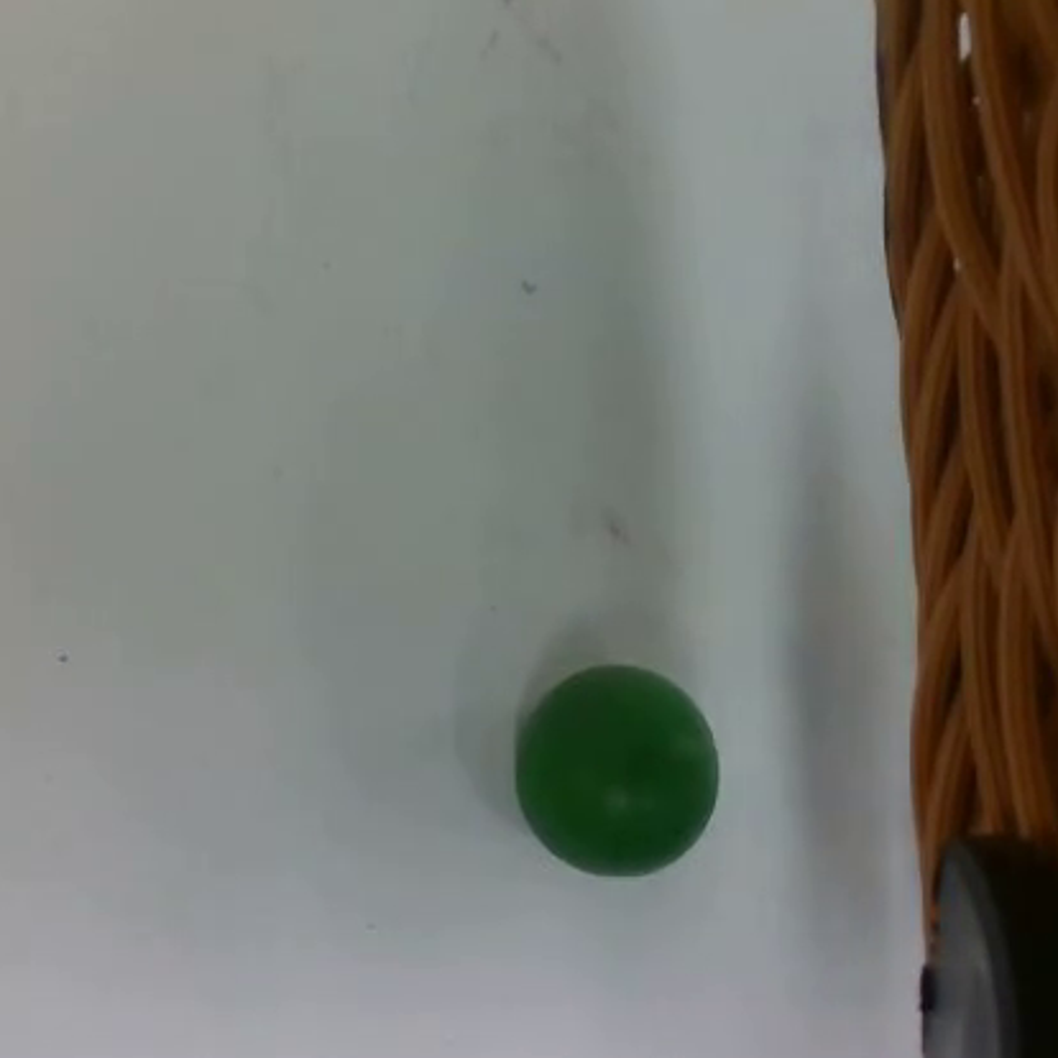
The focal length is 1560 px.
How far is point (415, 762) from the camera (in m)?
0.335
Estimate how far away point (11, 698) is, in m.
0.301
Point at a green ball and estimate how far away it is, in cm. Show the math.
Location: (614, 752)
Edge pixels: (617, 668), (617, 875)
Size in the image = 875 − 668 = 207 px
Real size ≈ 4.4 cm
Depth = focal length × real size / size in the image = 1560 × 4.4 / 207 = 33.2 cm
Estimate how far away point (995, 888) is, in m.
0.129
